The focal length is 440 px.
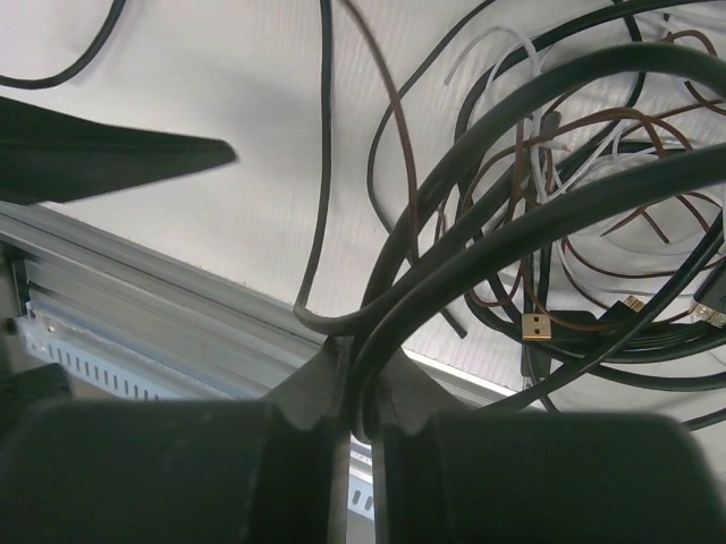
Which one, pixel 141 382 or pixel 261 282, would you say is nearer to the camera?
pixel 261 282

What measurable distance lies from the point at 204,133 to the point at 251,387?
19.2cm

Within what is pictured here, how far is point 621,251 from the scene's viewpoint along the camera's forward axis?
223 millimetres

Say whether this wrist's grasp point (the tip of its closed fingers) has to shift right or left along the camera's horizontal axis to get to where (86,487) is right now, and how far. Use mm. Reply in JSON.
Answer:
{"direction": "left", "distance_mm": 18}

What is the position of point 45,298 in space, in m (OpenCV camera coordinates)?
(-0.286, 0.018, 0.394)

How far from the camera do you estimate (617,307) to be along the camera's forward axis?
0.736ft

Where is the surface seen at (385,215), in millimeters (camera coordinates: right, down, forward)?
(12, -36, 258)

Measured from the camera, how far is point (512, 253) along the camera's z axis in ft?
0.260

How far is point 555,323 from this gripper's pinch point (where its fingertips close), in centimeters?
13.1

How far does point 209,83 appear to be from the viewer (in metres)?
0.264

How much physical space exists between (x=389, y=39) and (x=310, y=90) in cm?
5.1

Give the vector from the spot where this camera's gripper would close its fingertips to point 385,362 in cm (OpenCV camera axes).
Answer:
(0.6, 0.0, -5.5)

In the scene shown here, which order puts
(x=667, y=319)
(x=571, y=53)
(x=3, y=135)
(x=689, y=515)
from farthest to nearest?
(x=667, y=319), (x=571, y=53), (x=3, y=135), (x=689, y=515)

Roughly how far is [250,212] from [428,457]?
271 mm

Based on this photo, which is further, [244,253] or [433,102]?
[244,253]

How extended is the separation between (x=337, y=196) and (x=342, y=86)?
0.199 feet

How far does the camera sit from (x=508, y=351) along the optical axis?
26.5 centimetres

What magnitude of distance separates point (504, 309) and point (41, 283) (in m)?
0.392

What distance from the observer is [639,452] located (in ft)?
0.104

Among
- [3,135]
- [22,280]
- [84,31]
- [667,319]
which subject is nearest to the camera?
[3,135]

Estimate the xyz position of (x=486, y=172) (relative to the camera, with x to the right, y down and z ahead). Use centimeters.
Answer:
(6.5, -5.6, 23.4)

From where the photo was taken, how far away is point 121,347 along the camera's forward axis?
383 mm

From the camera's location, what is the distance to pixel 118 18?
26.7 cm

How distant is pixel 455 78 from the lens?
219 millimetres

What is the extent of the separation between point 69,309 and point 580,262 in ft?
1.339

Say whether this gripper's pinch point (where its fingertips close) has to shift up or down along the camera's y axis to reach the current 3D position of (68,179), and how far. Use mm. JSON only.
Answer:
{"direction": "up", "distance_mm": 48}
